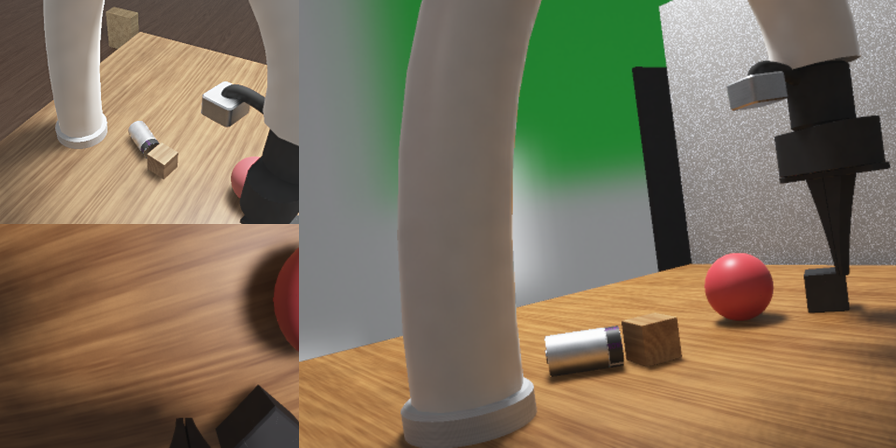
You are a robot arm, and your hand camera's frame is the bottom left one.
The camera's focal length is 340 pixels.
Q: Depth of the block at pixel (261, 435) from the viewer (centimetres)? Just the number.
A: 16.7
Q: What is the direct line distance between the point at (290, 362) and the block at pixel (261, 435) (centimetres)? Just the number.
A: 5.5
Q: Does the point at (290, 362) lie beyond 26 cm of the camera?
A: no
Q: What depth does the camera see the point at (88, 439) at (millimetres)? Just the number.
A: 215
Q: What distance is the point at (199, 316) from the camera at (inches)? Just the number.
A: 7.7
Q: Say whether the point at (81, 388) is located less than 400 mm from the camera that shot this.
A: yes
